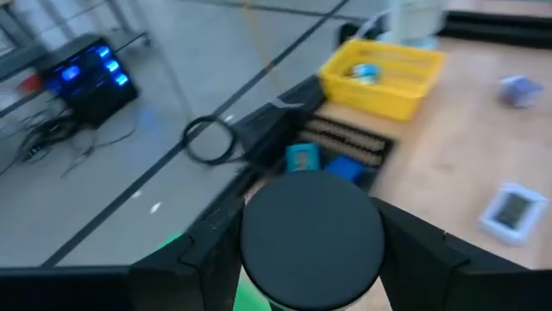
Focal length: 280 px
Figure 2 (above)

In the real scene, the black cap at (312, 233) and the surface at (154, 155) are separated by 71 inches, point to point.
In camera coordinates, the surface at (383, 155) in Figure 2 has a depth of 13 inches.
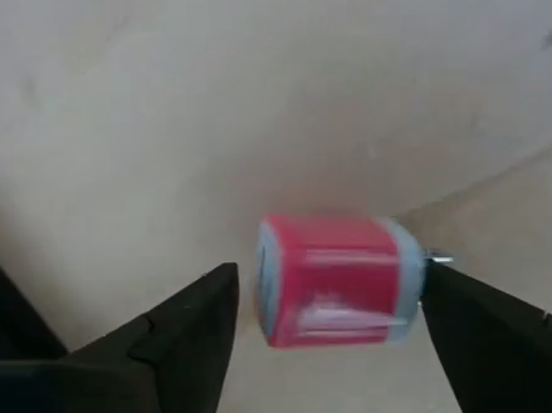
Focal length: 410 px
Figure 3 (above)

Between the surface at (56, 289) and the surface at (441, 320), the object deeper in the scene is the surface at (56, 289).
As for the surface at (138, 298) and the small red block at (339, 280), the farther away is the surface at (138, 298).
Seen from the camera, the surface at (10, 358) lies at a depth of 5 inches.
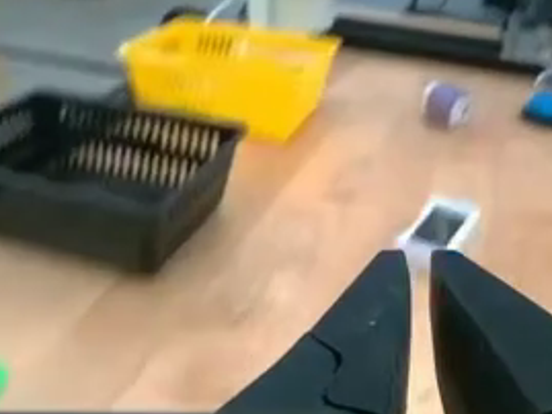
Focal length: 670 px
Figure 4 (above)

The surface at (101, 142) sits 18 inches from the camera.
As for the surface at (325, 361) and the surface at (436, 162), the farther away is the surface at (436, 162).
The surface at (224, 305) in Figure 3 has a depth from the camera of 4 inches.
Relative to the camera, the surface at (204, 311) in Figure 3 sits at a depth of 3 inches.
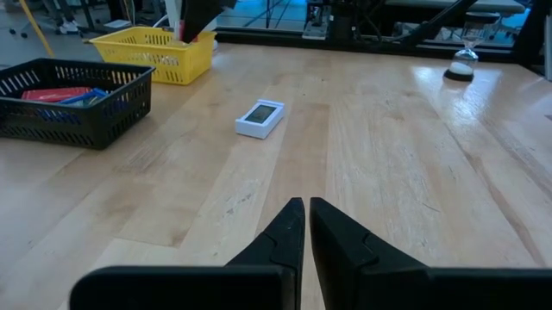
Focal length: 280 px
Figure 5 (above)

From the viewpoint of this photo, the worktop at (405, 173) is 10 inches away.
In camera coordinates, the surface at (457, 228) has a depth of 8 inches.
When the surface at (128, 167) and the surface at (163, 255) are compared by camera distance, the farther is the surface at (128, 167).
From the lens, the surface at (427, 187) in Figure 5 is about 10 inches away.
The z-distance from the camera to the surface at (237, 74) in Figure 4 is 20 inches.
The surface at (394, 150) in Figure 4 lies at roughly 20 inches from the camera.
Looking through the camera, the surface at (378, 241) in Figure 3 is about 4 inches away.
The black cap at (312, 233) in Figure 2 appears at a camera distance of 3 inches.
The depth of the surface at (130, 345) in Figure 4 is 13 inches.
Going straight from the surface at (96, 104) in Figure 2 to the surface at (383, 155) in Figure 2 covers 88 inches.
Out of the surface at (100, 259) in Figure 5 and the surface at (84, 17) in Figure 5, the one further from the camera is the surface at (84, 17) in Figure 5.
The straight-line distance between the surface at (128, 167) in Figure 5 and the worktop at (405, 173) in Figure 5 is 10 inches.
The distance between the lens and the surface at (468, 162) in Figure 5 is 11 inches.
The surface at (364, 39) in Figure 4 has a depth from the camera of 29 inches.
